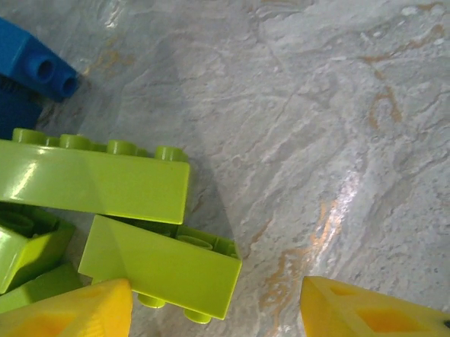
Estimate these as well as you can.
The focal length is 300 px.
If you pan a magnifier upward starting at the photo's bottom edge, which of the blue brick seen at (8, 52) or the lime green brick seen at (161, 265) does it pass over first?

the lime green brick

If the image is cropped to the columns between its left edge and the lime green brick seen at (161, 265)'s center, is the blue brick seen at (8, 52)'s center inside the crop?

yes

Suppose the lime green brick seen at (161, 265) is moved to where the blue brick seen at (8, 52) now sits. Which way does it go in the image, right or left?

left

